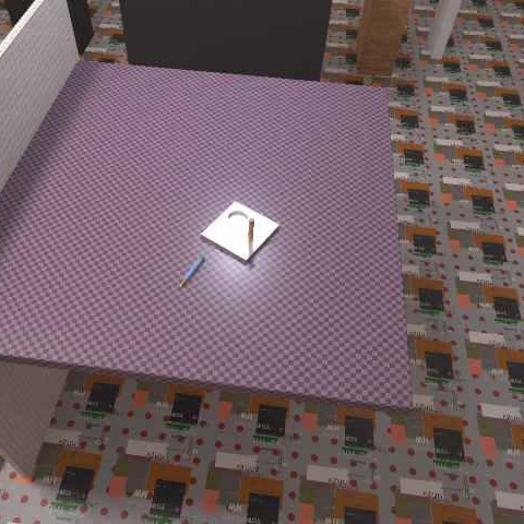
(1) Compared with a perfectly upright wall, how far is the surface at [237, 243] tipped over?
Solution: About 90 deg.
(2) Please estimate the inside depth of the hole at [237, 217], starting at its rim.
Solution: About 0.9 centimeters.
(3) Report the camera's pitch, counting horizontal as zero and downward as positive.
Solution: About 51 deg.
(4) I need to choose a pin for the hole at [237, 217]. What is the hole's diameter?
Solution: About 4.4 centimeters.
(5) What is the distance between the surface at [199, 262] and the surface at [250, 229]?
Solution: About 12.4 centimeters.
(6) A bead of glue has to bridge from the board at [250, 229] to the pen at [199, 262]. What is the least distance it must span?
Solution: About 4.3 centimeters.
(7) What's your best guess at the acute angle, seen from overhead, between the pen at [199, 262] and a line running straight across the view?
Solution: About 63 deg.
